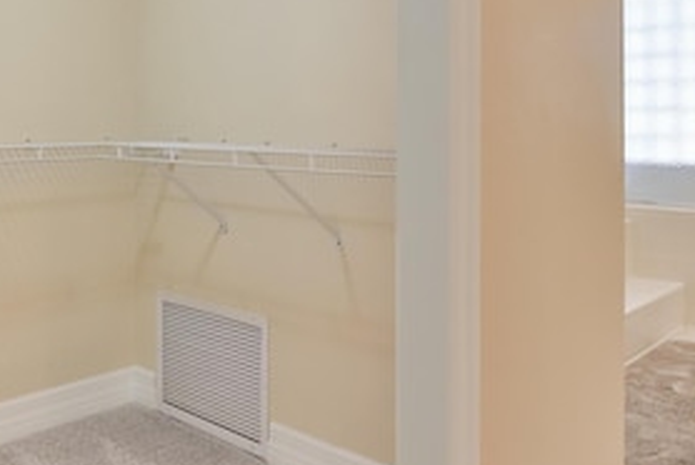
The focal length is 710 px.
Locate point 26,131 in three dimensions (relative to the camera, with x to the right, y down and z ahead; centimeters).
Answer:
(-104, -36, 252)

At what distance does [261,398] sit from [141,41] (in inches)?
53.0

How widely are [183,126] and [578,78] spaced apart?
1.56 m

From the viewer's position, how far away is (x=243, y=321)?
7.82ft

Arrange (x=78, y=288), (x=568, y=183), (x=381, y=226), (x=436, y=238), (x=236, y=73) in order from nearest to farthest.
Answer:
(x=436, y=238) → (x=568, y=183) → (x=381, y=226) → (x=236, y=73) → (x=78, y=288)

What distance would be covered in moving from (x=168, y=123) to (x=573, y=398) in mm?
1732

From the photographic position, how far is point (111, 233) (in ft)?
9.14

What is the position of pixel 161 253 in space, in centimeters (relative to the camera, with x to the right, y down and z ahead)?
(-64, 5, 273)

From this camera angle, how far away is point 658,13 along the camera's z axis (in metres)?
3.42

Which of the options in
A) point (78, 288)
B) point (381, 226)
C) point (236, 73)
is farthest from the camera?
point (78, 288)

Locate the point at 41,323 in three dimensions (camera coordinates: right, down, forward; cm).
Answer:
(-100, 28, 267)

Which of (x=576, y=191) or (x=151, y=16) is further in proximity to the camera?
(x=151, y=16)

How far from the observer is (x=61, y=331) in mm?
2716

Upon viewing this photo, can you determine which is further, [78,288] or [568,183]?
[78,288]

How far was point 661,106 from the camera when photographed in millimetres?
3463

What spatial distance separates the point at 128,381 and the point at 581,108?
208 centimetres

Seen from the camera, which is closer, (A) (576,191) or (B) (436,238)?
(B) (436,238)

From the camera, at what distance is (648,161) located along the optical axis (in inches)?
139

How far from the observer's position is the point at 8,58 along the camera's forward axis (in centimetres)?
245

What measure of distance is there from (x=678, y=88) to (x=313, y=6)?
7.46ft

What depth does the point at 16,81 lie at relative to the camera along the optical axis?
8.13 ft

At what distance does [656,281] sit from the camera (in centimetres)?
346

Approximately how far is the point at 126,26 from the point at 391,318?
5.02 ft
